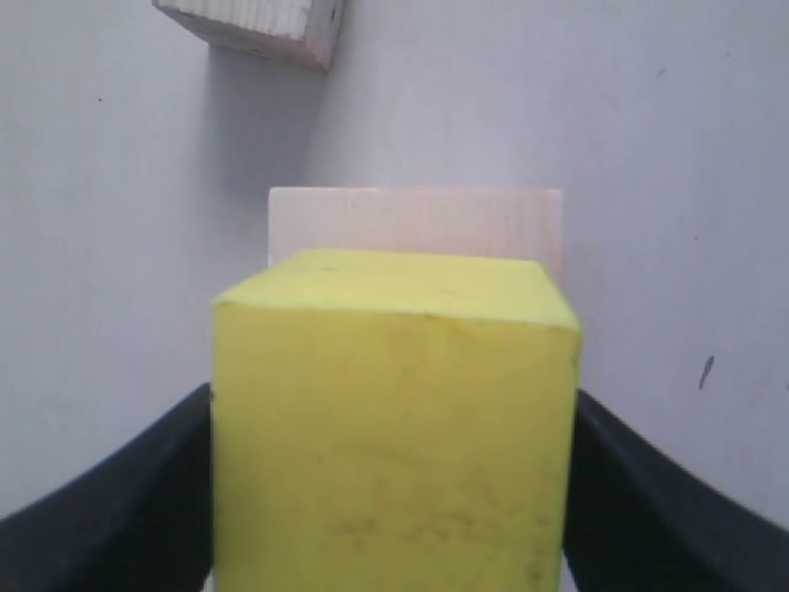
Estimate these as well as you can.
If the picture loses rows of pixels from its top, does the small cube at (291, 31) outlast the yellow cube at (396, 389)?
no

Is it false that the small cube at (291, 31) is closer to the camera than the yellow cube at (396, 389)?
yes

